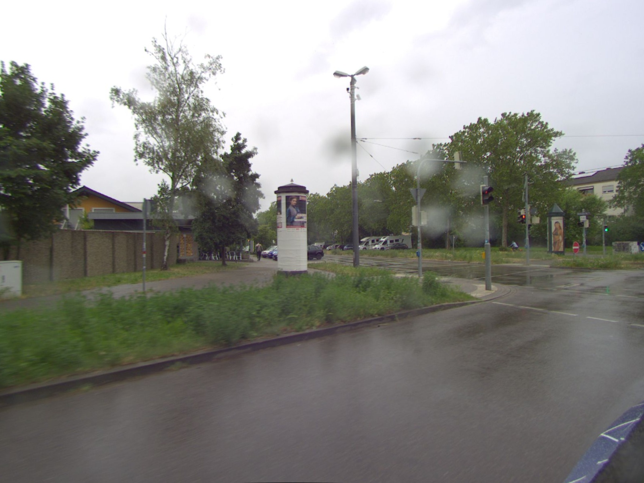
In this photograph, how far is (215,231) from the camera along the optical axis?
2498 cm

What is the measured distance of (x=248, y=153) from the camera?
2571cm

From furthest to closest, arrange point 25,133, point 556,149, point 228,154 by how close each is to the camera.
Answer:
point 556,149 → point 228,154 → point 25,133

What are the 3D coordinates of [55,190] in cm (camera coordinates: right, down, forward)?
(-901, -164, 1286)

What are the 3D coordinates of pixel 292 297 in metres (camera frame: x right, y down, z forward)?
(-0.53, 0.95, 7.06)

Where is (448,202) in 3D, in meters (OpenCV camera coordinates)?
(17.04, -5.11, 55.39)

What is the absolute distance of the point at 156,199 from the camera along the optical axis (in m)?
21.5

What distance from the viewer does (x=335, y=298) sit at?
24.9 feet

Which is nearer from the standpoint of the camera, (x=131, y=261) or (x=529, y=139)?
(x=131, y=261)

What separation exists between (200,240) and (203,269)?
2.48 metres

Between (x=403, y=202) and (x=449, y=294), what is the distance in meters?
64.8

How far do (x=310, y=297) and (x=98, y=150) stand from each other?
40.1ft

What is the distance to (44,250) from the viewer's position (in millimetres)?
17150

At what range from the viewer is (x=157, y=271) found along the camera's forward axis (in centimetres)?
2197

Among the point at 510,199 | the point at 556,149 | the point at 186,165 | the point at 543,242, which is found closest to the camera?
the point at 186,165

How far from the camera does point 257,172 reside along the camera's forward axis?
27363 millimetres

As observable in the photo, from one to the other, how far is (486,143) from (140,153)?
3950 centimetres

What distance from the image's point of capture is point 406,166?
70.9m

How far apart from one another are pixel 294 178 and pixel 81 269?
453 inches

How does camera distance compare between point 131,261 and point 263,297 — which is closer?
point 263,297

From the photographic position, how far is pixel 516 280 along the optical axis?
15.5 metres

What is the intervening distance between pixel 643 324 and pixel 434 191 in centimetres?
5124

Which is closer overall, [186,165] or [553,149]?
[186,165]
